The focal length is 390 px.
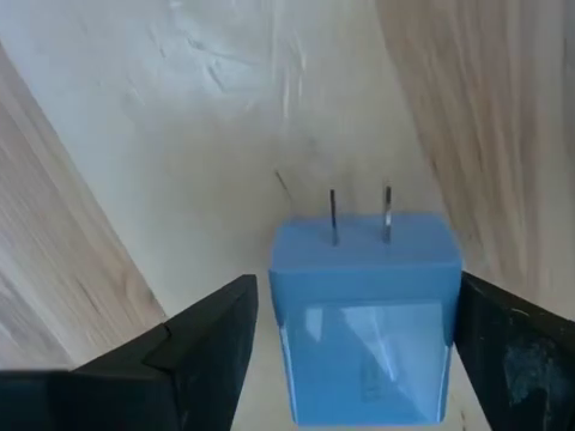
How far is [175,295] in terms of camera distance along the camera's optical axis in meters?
0.129

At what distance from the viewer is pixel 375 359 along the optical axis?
98 mm

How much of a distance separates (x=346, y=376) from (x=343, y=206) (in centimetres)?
4.6

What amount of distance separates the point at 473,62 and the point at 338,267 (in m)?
0.059

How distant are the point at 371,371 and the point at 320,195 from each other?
0.161 feet

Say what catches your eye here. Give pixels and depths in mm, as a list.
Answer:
- blue plug adapter (362, 314): 93 mm

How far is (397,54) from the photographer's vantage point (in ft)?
0.299

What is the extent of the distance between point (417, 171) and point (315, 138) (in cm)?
2.9

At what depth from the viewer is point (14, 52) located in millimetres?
102

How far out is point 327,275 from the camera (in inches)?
3.56

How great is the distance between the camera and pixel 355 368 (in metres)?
0.099

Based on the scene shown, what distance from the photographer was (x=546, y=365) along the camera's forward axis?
0.062 metres

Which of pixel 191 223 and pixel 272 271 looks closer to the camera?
pixel 272 271

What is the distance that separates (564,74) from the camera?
88mm

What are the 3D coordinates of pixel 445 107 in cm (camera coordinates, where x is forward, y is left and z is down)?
(9.5, -4.0, -2.7)

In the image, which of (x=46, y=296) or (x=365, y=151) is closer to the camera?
(x=365, y=151)

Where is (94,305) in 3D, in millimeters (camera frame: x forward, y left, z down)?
(135, 64, 30)
